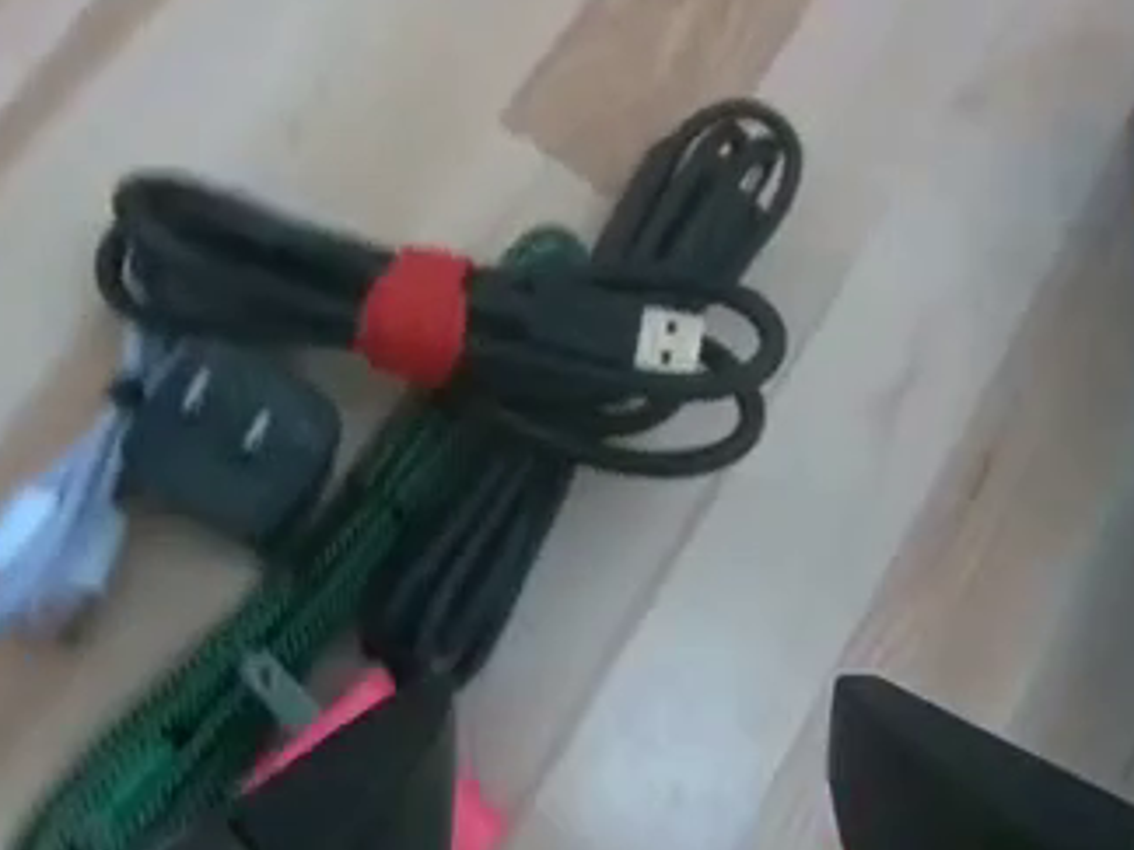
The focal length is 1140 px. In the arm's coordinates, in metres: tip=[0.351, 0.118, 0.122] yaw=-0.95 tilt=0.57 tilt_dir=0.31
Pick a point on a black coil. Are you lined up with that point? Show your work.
Black coil: pixel (463, 327)
Where the gripper would land: (461, 727)
Offset right in the image ~ -0.007 m
Offset up in the image ~ 0.071 m
Image right, in the arm's axes = (cos(yaw), sin(yaw)) = (cos(-0.95), sin(-0.95)) = (0.582, -0.813)
Image up, in the arm's axes = (-sin(yaw), cos(yaw)) = (0.813, 0.582)
Move = offset right * image right + offset up * image up = -0.007 * (0.582, -0.813) + 0.071 * (0.813, 0.582) = (0.054, 0.047) m
New position = tip + move = (0.351, 0.118) + (0.054, 0.047) = (0.405, 0.165) m
Distance to move = sqrt(0.054**2 + 0.047**2) = 0.072 m
Lined up (within 0.02 m)? 0.072 >= 0.02, so no
